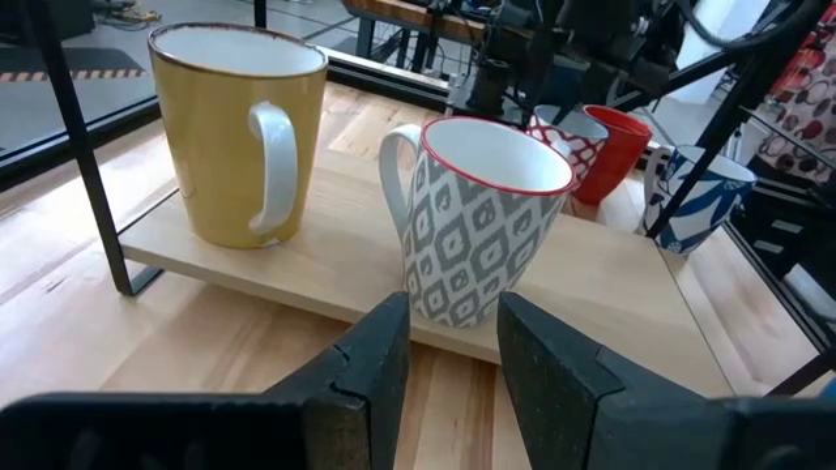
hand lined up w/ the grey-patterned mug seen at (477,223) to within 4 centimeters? Yes
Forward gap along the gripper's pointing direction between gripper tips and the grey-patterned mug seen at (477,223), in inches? ~3.9 inches
